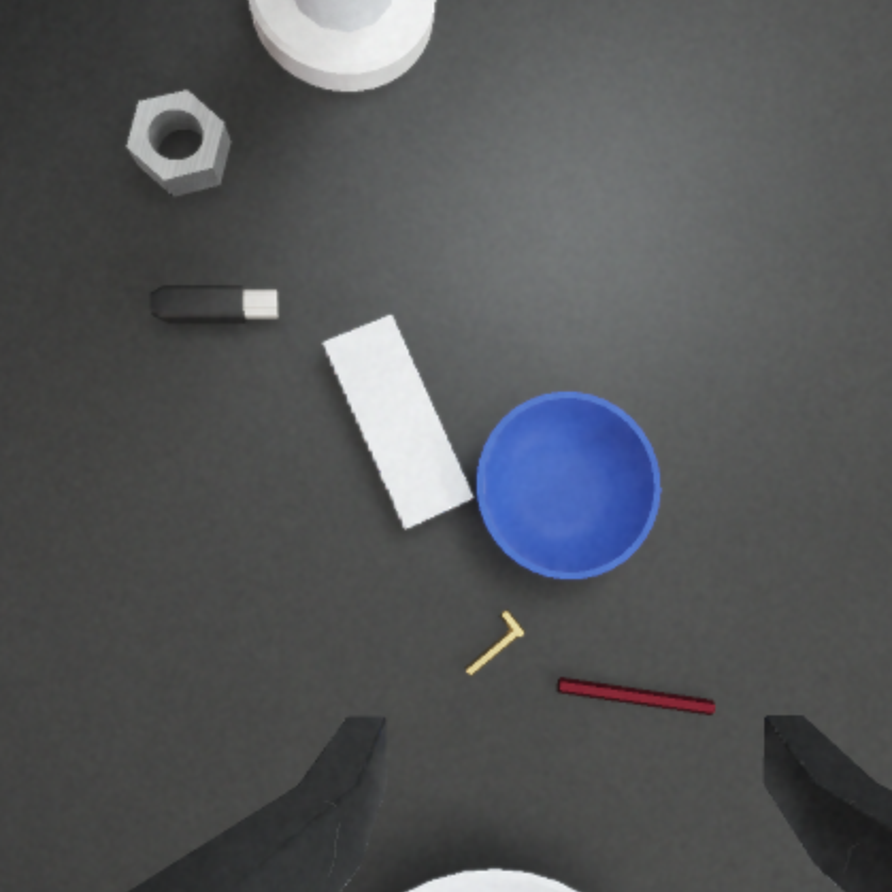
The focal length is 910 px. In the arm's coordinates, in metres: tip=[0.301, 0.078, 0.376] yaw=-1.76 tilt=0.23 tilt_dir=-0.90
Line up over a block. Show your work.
Block: pixel (397, 422)
Where the gripper would land: (442, 619)
Offset right in the image ≈ -0.022 m
Offset up in the image ≈ 0.090 m
Image right, in the arm's axes = (cos(yaw), sin(yaw)) = (cos(-1.76), sin(-1.76)) = (-0.188, -0.982)
Image up, in the arm's axes = (-sin(yaw), cos(yaw)) = (0.982, -0.188)
Move = offset right × image right + offset up × image up = -0.022 × (-0.188, -0.982) + 0.090 × (0.982, -0.188) = (0.093, 0.005) m
Goal = tip + move = (0.301, 0.078) + (0.093, 0.005) = (0.394, 0.083) m
Length of the move = √(0.093² + 0.005²) = 0.093 m
Lined up before moving (within 0.02 m)? 0.093 ≥ 0.02, so no
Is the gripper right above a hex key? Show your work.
Hex key: pixel (499, 643)
Where the gripper would land: (442, 619)
Offset right in the image ≈ 0.027 m
Offset up in the image ≈ -0.011 m
Image right, in the arm's axes = (cos(yaw), sin(yaw)) = (cos(-1.76), sin(-1.76)) = (-0.188, -0.982)
Image up, in the arm's axes = (-sin(yaw), cos(yaw)) = (0.982, -0.188)
Move = offset right × image right + offset up × image up = 0.027 × (-0.188, -0.982) + (-0.011) × (0.982, -0.188) = (-0.016, -0.024) m
Goal = tip + move = (0.301, 0.078) + (-0.016, -0.024) = (0.285, 0.054) m
Length of the move = √((-0.016)² + (-0.024)²) = 0.029 m
Lined up (within 0.02 m)? 0.029 ≥ 0.02, so no
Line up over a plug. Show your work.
Plug: pixel (211, 303)
Where the gripper would land: (442, 619)
Offset right in the image ≈ -0.106 m
Offset up in the image ≈ 0.145 m
Image right, in the arm's axes = (cos(yaw), sin(yaw)) = (cos(-1.76), sin(-1.76)) = (-0.188, -0.982)
Image up, in the arm's axes = (-sin(yaw), cos(yaw)) = (0.982, -0.188)
Move = offset right × image right + offset up × image up = -0.106 × (-0.188, -0.982) + 0.145 × (0.982, -0.188) = (0.162, 0.077) m
Goal = tip + move = (0.301, 0.078) + (0.162, 0.077) = (0.463, 0.155) m
Length of the move = √(0.162² + 0.077²) = 0.179 m
Lined up before moving (within 0.02 m)? 0.179 ≥ 0.02, so no
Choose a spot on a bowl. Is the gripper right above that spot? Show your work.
Bowl: pixel (569, 486)
Where the gripper would land: (442, 619)
Offset right in the image ≈ 0.061 m
Offset up in the image ≈ 0.063 m
Image right, in the arm's axes = (cos(yaw), sin(yaw)) = (cos(-1.76), sin(-1.76)) = (-0.188, -0.982)
Image up, in the arm's axes = (-sin(yaw), cos(yaw)) = (0.982, -0.188)
Move = offset right × image right + offset up × image up = 0.061 × (-0.188, -0.982) + 0.063 × (0.982, -0.188) = (0.050, -0.072) m
Goal = tip + move = (0.301, 0.078) + (0.050, -0.072) = (0.351, 0.006) m
Length of the move = √(0.050² + (-0.072)²) = 0.088 m
Lined up (within 0.02 m)? 0.088 ≥ 0.02, so no
